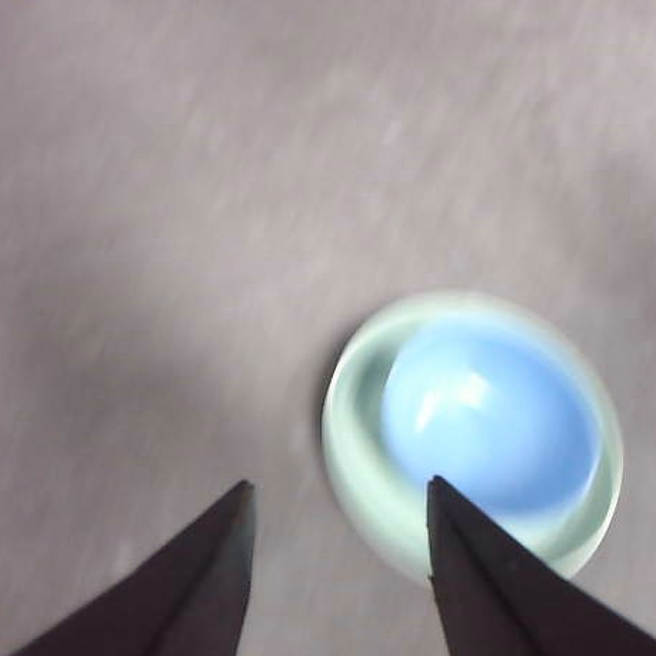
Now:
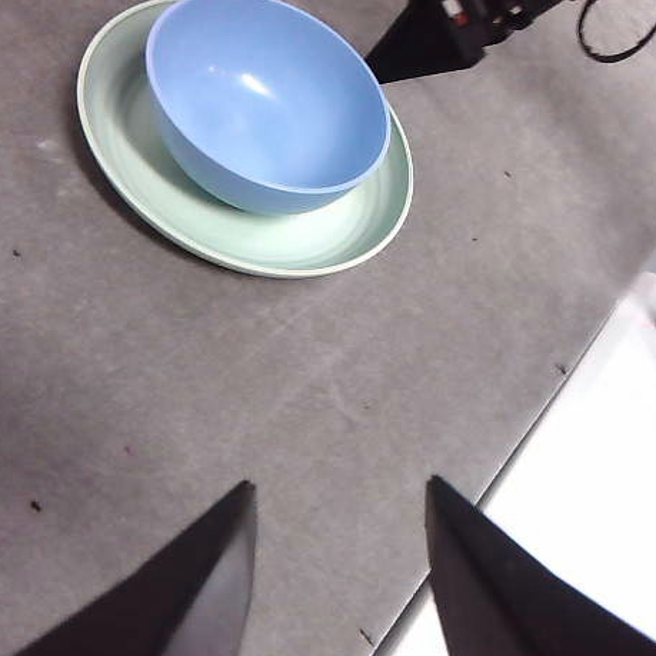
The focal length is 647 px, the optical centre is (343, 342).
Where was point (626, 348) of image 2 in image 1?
out of view
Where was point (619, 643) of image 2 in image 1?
on the gripper
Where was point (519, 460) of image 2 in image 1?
out of view
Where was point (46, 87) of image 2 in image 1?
[302, 379]
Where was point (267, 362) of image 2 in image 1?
out of view
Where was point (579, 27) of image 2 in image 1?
out of view
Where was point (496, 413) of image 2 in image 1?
out of view
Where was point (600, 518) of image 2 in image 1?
out of view
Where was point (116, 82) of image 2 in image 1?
[357, 380]
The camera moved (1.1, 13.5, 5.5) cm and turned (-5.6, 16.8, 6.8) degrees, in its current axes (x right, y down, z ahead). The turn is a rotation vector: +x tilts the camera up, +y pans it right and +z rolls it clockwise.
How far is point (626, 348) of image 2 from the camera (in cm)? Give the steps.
Same point in image 1: out of view, so can't triangulate
Depth by eye ~ 47.2 cm
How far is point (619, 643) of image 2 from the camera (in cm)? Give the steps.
Same point in image 1: it moves with the camera, so can't triangulate
Depth by eye ~ 7.0 cm
